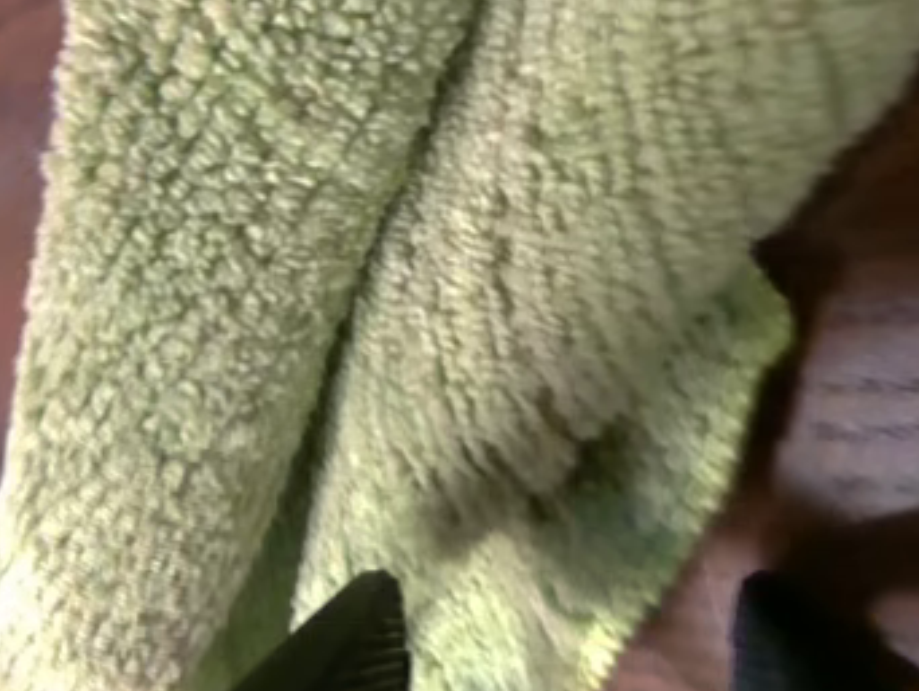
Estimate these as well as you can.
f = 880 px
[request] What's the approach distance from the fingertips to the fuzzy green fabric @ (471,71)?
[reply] approx. 0.5 in
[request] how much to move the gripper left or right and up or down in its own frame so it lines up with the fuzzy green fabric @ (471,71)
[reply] 0.3 in to the left, 2.3 in up
